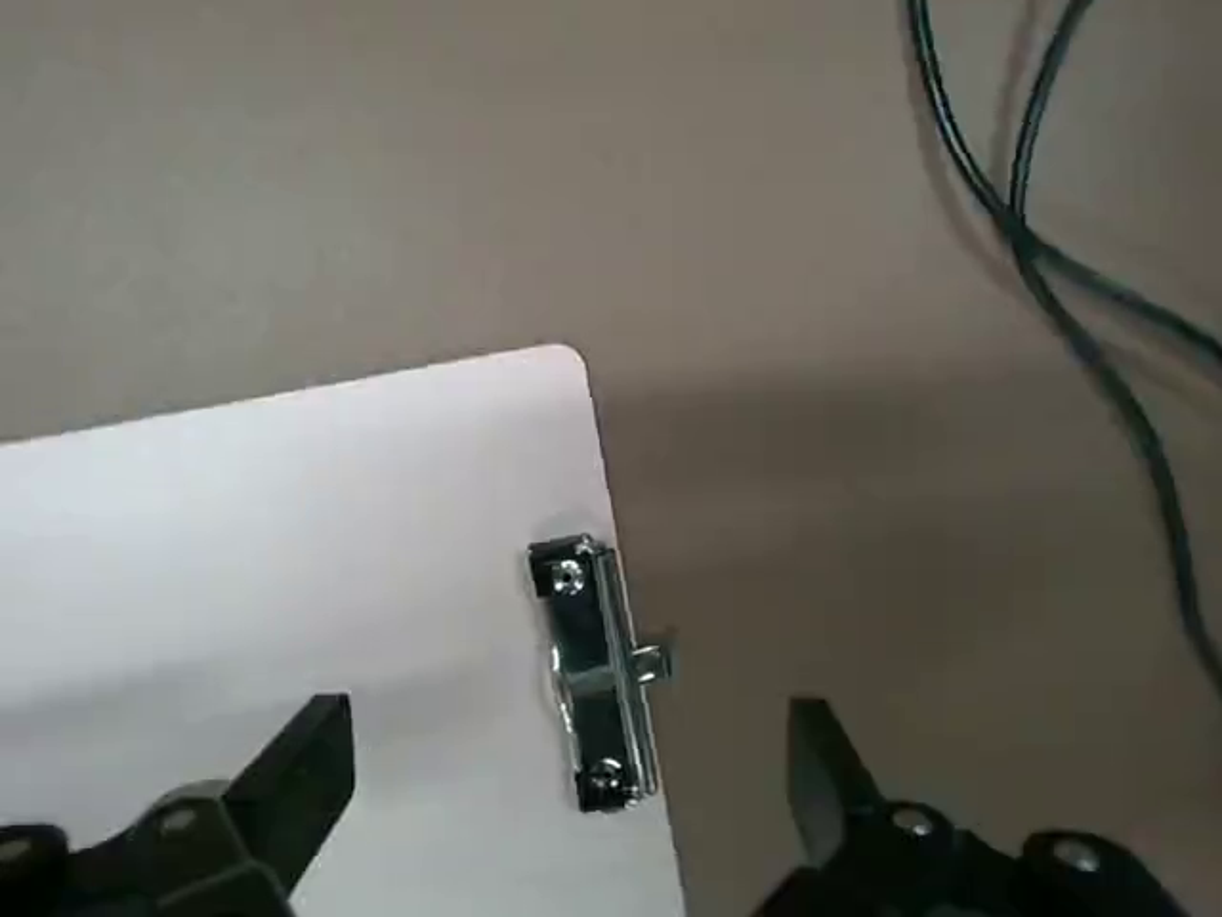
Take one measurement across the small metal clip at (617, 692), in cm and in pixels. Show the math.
Physical size ≈ 9.5 cm
Edge pixels: (585, 535), (639, 799)
Size in pixels = √((639 − 585)² + (799 − 535)²) = 269 px
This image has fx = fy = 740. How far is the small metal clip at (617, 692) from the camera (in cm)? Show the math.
Depth = focal length × physical size ÷ size in pixels = 740 × 9.5 ÷ 269 = 26.1 cm
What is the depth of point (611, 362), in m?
0.239
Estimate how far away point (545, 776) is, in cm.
25.9
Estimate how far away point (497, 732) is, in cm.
25.4
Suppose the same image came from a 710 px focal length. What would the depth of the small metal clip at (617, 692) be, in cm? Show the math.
Depth = focal length × physical size ÷ size in pixels = 710 × 9.5 ÷ 269 = 25.1 cm
